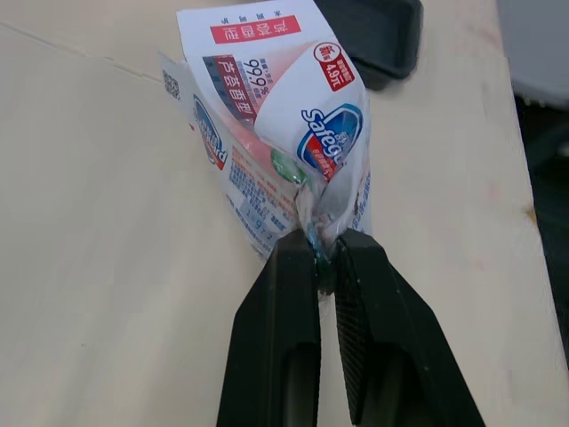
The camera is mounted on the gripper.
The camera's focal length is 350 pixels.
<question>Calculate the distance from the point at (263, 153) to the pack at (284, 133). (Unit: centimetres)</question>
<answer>0.9 centimetres</answer>
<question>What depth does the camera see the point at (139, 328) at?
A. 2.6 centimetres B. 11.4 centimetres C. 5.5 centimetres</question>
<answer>B. 11.4 centimetres</answer>
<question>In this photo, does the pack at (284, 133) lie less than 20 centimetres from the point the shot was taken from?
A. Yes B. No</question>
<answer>A. Yes</answer>
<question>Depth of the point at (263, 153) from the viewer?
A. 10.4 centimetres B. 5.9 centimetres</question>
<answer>A. 10.4 centimetres</answer>
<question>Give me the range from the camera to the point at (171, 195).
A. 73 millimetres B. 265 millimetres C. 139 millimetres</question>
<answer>C. 139 millimetres</answer>
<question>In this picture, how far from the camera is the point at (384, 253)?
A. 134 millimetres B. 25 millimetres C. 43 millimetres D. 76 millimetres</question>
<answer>D. 76 millimetres</answer>
